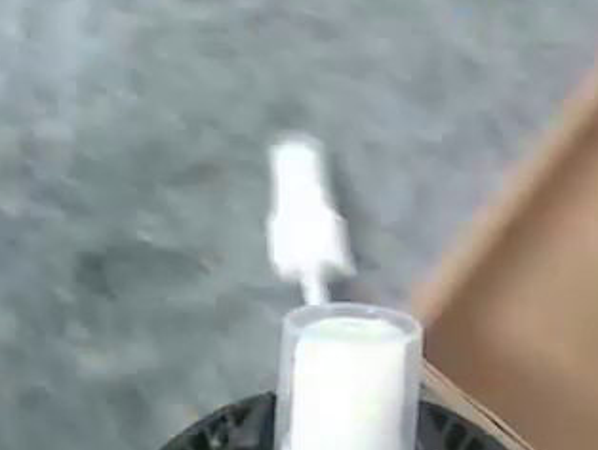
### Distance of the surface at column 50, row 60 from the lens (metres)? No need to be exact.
It's about 0.36 metres away.

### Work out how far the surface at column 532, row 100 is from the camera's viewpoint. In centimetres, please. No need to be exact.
Somewhere near 35 centimetres.

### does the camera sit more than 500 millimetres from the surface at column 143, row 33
nope

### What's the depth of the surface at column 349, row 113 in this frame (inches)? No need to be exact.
Around 14 inches.

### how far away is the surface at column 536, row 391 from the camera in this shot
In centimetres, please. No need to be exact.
Looks like 32 centimetres.

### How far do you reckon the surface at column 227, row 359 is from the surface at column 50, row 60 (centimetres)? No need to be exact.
I'd say 14 centimetres.

